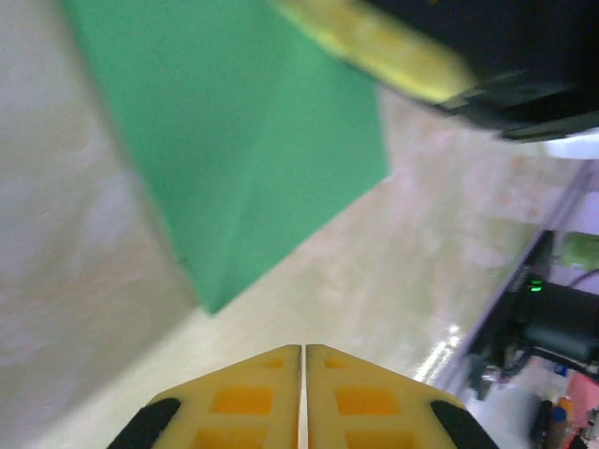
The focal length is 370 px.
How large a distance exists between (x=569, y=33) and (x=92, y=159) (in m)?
0.102

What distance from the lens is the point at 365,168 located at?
146mm

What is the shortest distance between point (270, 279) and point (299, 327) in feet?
0.094

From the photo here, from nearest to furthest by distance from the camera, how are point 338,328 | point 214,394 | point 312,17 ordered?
point 214,394 < point 312,17 < point 338,328

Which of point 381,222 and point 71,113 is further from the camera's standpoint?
point 381,222

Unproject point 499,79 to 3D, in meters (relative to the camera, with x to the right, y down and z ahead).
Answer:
(0.041, -0.029, 0.074)

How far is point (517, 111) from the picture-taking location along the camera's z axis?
9.7 centimetres

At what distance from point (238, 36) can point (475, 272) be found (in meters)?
0.242

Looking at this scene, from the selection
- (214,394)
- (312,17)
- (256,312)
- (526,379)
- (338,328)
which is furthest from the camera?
(526,379)

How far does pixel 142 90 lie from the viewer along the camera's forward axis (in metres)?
0.084

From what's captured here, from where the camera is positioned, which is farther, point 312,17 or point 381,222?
point 381,222

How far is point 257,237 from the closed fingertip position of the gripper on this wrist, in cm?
3.6

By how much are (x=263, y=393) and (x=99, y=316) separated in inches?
1.79

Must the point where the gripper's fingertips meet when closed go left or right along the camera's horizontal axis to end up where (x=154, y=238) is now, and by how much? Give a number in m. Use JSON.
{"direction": "left", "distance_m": 0.038}

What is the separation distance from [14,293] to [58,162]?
0.092ft

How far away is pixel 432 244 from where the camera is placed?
208 millimetres

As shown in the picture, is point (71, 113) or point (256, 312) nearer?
point (71, 113)

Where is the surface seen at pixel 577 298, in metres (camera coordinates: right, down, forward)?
(0.244, 0.066, 0.320)

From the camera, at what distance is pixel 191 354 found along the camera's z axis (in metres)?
0.108

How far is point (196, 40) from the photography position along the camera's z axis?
0.090 metres

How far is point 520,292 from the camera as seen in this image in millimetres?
342

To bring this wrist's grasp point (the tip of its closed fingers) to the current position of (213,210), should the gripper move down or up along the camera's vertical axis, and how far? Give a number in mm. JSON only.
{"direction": "up", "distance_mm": 34}

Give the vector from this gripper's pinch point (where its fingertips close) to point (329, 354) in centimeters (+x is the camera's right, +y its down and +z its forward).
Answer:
(0.6, -0.1, -1.3)

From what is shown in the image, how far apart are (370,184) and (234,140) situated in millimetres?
67

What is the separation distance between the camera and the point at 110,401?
93 mm

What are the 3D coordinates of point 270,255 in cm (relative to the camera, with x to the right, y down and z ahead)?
(-0.9, 1.0, 12.2)

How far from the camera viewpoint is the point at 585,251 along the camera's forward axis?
46.7 cm
